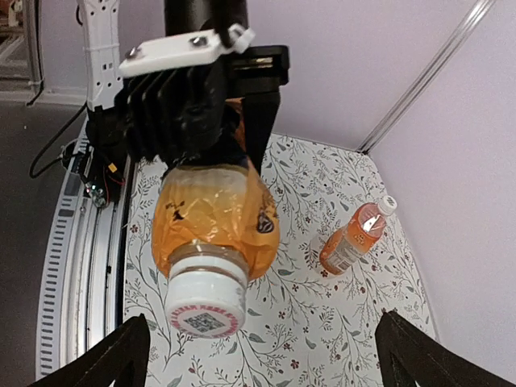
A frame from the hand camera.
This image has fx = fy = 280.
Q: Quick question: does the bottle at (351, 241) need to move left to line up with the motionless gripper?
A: Yes.
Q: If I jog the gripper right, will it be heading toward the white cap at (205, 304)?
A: No.
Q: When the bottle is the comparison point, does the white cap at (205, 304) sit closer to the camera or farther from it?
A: closer
